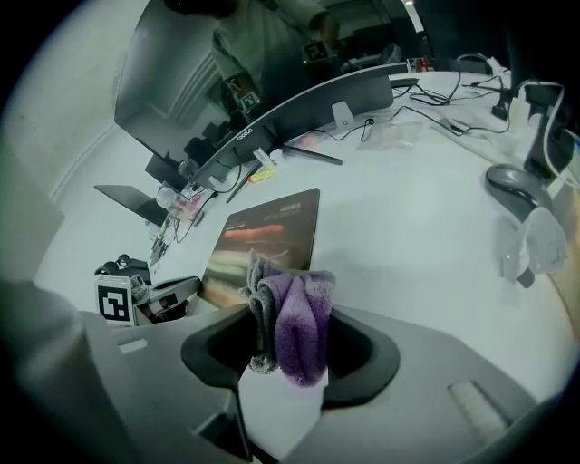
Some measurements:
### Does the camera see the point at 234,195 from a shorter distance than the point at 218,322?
no

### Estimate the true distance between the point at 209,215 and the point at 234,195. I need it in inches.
5.5 inches

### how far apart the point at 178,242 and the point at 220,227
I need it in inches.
16.3 inches

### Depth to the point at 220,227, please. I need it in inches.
13.0 inches

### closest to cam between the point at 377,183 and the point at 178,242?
the point at 377,183

